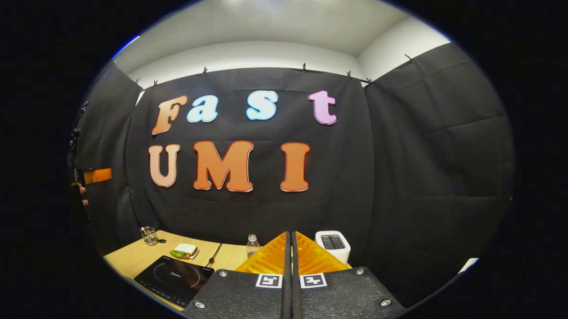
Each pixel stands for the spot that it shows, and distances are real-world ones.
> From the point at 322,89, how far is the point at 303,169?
0.659 m
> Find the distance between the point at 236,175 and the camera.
0.774 m
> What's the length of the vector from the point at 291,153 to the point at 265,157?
0.148 m
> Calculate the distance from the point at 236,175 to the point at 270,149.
0.246 m
